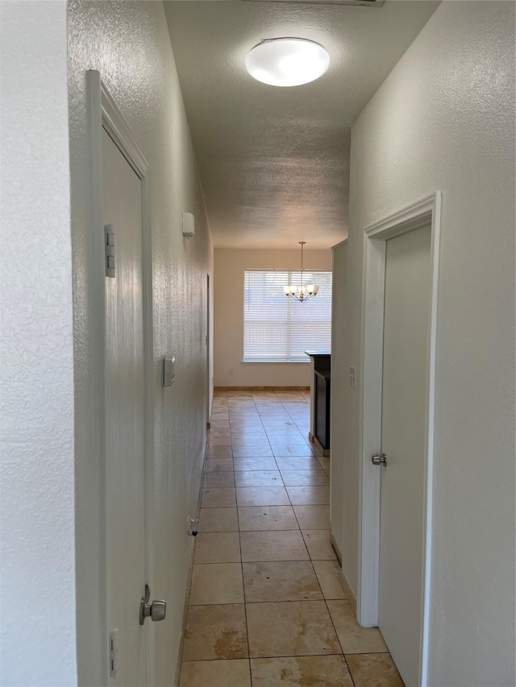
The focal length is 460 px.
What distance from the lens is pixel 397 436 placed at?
6.85 feet

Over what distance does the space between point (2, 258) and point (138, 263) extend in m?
0.54

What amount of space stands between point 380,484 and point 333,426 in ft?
2.87

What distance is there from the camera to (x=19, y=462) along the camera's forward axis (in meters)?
0.62

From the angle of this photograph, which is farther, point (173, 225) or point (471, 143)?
point (173, 225)

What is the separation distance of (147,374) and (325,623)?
6.16 feet

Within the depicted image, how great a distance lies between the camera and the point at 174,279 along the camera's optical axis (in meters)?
1.91

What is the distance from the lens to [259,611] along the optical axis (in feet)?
8.07

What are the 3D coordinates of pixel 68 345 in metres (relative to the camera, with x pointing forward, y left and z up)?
(0.61, 0.25, 0.00)

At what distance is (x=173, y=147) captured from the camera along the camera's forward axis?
6.08 ft

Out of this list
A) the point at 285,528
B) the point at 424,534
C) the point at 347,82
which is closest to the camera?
the point at 424,534

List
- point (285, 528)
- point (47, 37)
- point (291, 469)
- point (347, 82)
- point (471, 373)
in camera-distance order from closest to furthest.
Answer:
point (47, 37)
point (471, 373)
point (347, 82)
point (285, 528)
point (291, 469)

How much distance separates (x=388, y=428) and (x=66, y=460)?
1.83 m

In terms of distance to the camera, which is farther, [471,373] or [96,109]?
[471,373]

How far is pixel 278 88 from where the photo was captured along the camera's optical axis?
6.89ft

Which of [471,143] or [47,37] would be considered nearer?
[47,37]

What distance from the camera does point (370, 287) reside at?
7.41 feet

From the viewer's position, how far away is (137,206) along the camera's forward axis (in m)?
1.12

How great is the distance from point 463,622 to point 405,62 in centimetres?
198

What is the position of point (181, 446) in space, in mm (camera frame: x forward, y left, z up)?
(2111, 356, -477)

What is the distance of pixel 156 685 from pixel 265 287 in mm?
7772

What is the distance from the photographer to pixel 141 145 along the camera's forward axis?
3.72 ft

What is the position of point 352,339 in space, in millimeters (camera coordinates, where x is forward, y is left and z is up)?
(2535, -526, 22)
